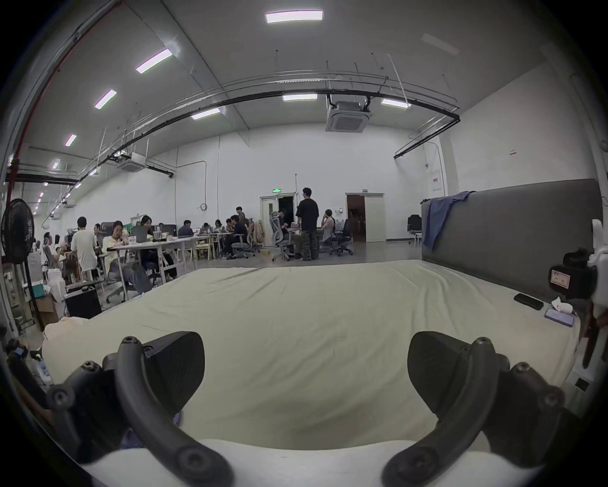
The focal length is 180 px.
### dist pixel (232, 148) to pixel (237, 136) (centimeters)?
63.5

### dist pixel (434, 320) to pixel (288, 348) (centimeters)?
48.8

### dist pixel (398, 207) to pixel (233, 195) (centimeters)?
719.0

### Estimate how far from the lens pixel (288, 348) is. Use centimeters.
44.3

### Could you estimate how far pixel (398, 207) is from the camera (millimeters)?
7169

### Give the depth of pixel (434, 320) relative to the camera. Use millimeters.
473

